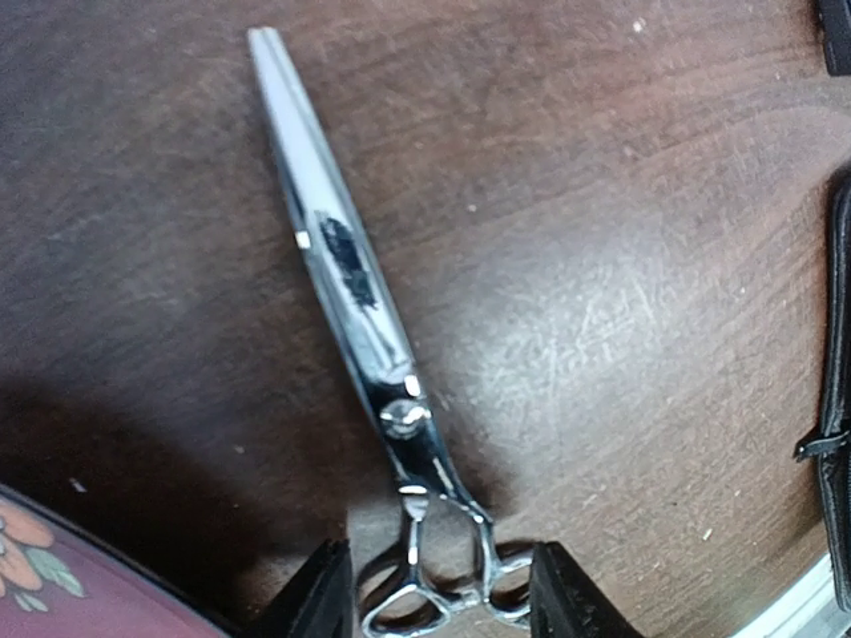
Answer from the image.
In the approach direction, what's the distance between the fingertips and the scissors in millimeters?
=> 9mm
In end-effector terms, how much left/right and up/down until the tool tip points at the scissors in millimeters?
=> left 16mm and up 61mm
